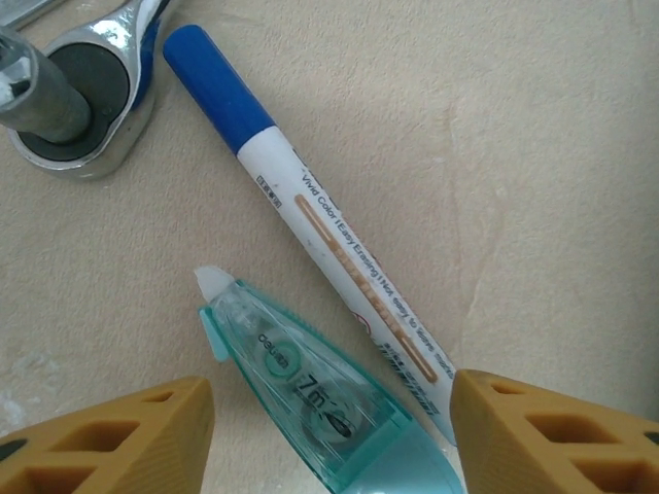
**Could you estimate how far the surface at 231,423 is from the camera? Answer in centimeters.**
Looks like 11.0 cm.

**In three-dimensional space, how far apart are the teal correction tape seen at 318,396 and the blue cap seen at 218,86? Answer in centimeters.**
8.1 cm or so.

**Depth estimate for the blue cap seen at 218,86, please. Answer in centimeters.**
Around 10.2 cm.

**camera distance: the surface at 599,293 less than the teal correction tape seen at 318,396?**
No.

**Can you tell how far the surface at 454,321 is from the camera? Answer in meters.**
Its depth is about 0.118 m.

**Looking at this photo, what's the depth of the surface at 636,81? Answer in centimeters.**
About 12.9 cm.

